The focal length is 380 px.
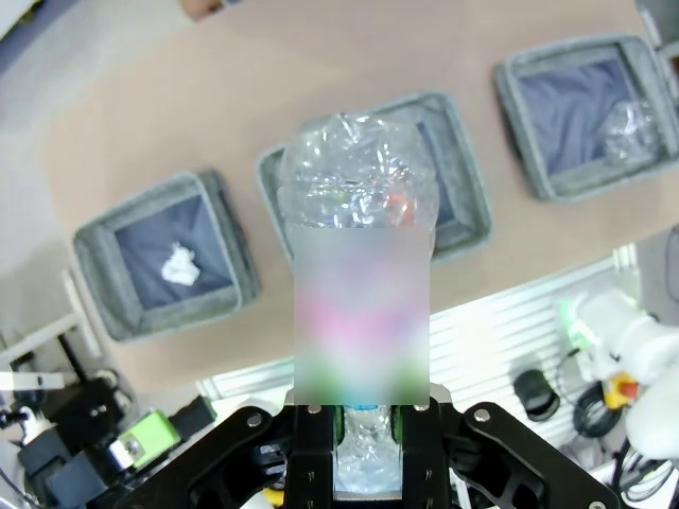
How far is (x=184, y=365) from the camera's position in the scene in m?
0.69

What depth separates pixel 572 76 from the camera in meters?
0.49

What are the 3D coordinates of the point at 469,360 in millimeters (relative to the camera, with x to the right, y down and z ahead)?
(280, 201, 776)

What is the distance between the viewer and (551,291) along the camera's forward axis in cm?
72.6

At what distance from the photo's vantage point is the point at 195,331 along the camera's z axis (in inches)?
26.23

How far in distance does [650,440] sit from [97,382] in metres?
2.10

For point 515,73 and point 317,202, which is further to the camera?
point 515,73

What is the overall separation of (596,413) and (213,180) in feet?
3.21

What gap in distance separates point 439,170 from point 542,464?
526 mm

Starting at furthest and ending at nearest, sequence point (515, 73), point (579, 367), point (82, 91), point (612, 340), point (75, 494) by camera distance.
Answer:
point (82, 91)
point (579, 367)
point (612, 340)
point (515, 73)
point (75, 494)

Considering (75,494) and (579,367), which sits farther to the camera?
(579,367)

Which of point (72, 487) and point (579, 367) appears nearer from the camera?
point (72, 487)

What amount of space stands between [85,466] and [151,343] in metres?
0.55

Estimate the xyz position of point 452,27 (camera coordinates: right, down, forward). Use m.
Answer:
(0.178, -0.368, 0.505)

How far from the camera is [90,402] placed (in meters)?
1.51

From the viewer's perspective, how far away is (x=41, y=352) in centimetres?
173.8

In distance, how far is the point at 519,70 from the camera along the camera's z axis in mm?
494

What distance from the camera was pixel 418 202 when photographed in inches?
3.96

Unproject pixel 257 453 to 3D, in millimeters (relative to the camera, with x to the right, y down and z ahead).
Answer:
(-22, 52, 96)

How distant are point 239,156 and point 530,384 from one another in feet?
2.38

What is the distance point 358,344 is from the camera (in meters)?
0.10

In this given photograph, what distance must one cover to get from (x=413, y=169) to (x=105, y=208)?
70.2 cm

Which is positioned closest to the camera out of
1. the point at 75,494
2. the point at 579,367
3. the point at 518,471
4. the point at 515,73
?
the point at 518,471
